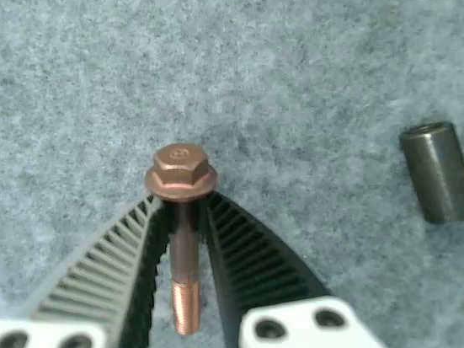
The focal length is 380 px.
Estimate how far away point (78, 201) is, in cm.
15.1
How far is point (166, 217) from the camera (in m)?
0.120
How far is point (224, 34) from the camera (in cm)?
14.7
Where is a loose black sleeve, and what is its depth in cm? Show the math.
Location: (439, 172)
Endpoints: (424, 124), (453, 220)
Size in pixels = √((453 − 424)² + (220 − 124)²) = 100 px
Actual size ≈ 3.6 cm
Distance from the camera = focal length × actual size / size in pixels = 380 × 3.6 / 100 = 13.7 cm
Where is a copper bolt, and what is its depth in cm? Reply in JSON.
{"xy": [183, 174], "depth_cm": 11.2}
